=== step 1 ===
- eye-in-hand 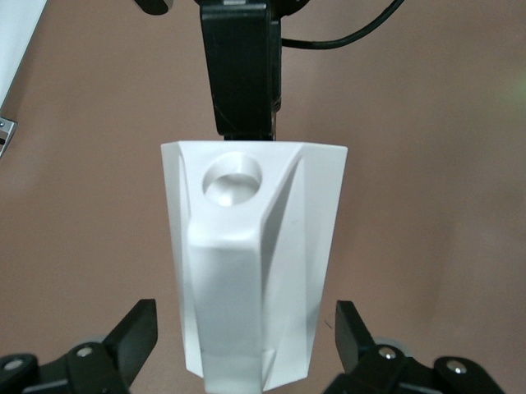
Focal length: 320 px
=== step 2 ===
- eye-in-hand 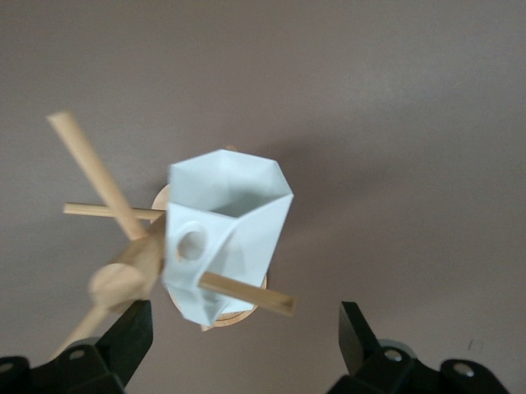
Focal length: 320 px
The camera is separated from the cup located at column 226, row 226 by 17.9 cm.
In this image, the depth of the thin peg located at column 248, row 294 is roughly 16.6 cm.
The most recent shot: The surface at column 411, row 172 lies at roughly 45.7 cm from the camera.
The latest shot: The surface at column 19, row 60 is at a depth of 38.4 cm.
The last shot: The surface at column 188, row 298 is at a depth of 18.0 cm.
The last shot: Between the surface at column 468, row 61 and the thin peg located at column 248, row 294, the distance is 46.9 cm.
